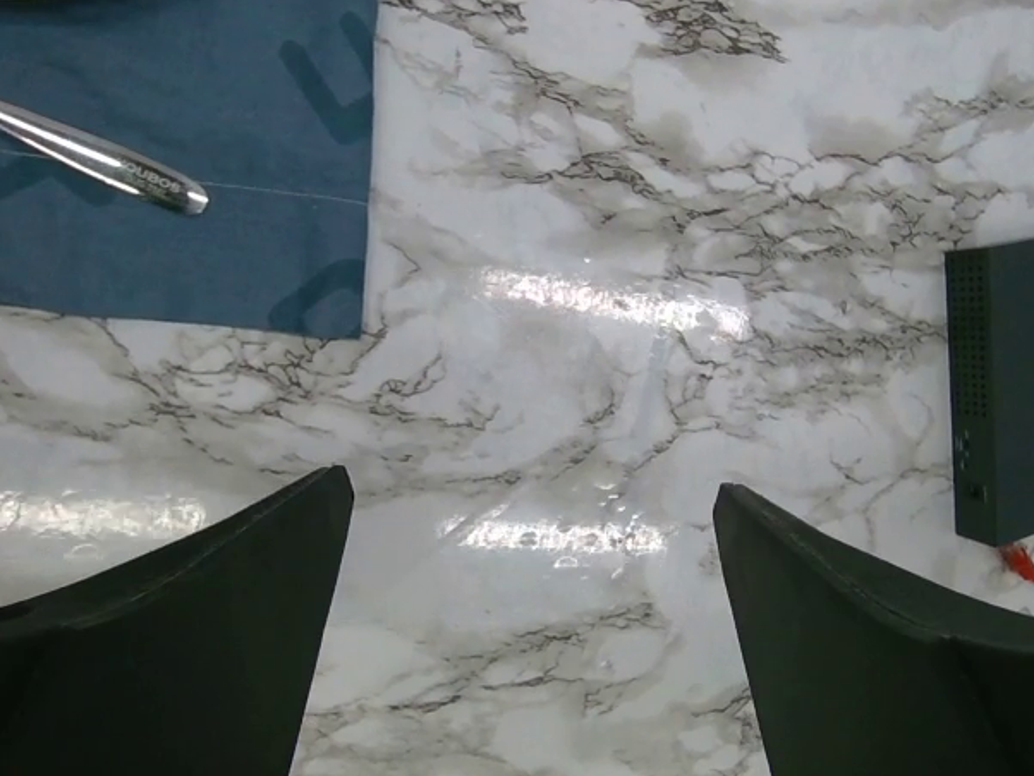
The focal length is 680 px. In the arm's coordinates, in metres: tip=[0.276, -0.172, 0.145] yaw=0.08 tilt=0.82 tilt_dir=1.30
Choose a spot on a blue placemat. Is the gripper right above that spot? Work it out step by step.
Blue placemat: pixel (224, 263)
Going straight down, the gripper lands at: (425, 428)
Error right in the image ≈ -0.070 m
Error up in the image ≈ 0.063 m
Image right, in the arm's axes = (cos(yaw), sin(yaw)) = (cos(0.08), sin(0.08)) = (0.997, 0.080)
Image up, in the arm's axes = (-sin(yaw), cos(yaw)) = (-0.080, 0.997)
Move = error right * image right + error up * image up = -0.070 * (0.997, 0.080) + 0.063 * (-0.080, 0.997) = (-0.075, 0.057) m
Target = tip + move = (0.276, -0.172) + (-0.075, 0.057) = (0.201, -0.115) m
Distance to move = sqrt((-0.075)^2 + 0.057^2) = 0.094 m
Lined up (within 0.02 m)? 0.094 >= 0.02, so no
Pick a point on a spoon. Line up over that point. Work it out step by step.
Spoon: pixel (103, 160)
Going straight down, the gripper lands at: (425, 428)
Error right in the image ≈ -0.105 m
Error up in the image ≈ 0.095 m
Image right, in the arm's axes = (cos(yaw), sin(yaw)) = (cos(0.08), sin(0.08)) = (0.997, 0.080)
Image up, in the arm's axes = (-sin(yaw), cos(yaw)) = (-0.080, 0.997)
Move = error right * image right + error up * image up = -0.105 * (0.997, 0.080) + 0.095 * (-0.080, 0.997) = (-0.112, 0.086) m
Target = tip + move = (0.276, -0.172) + (-0.112, 0.086) = (0.164, -0.086) m
Distance to move = sqrt((-0.112)^2 + 0.086^2) = 0.141 m
Already lined up (within 0.02 m)? 0.141 >= 0.02, so no
